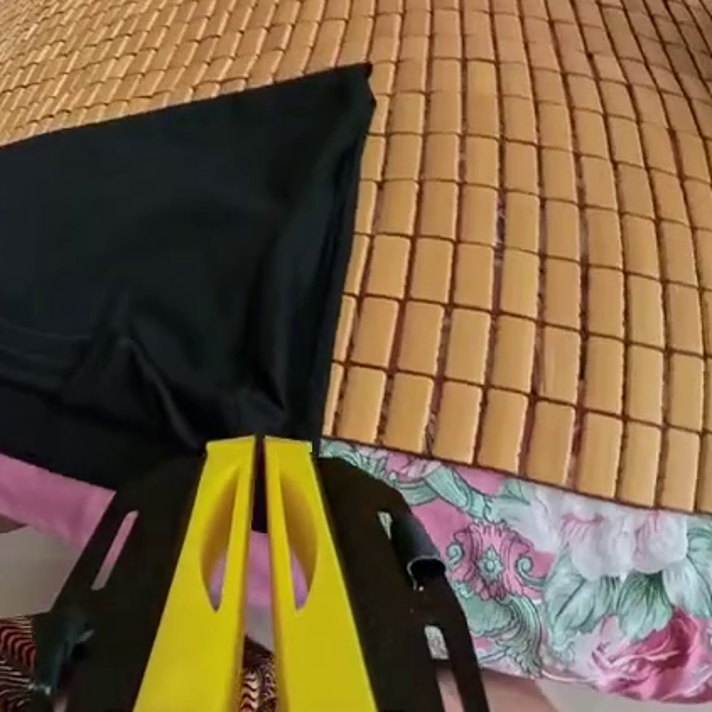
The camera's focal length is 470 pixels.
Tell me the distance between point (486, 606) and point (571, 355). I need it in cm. approximately 14.9cm
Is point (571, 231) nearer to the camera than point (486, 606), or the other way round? point (486, 606)
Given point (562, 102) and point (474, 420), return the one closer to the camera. point (474, 420)
